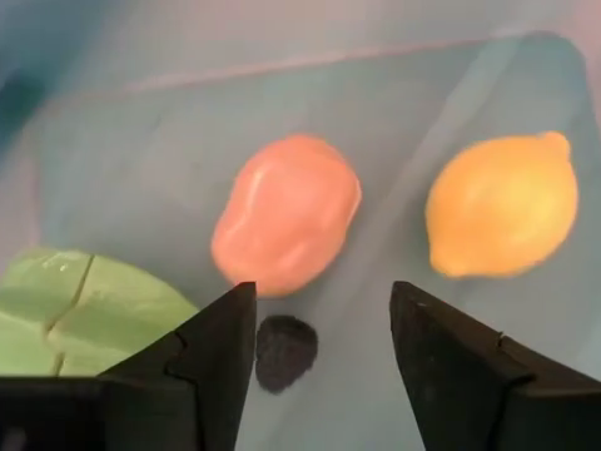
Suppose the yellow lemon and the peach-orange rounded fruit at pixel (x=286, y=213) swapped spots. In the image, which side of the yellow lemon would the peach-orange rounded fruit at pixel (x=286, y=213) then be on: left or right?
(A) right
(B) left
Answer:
A
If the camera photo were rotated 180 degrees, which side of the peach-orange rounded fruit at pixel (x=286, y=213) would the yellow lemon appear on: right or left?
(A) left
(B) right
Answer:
A
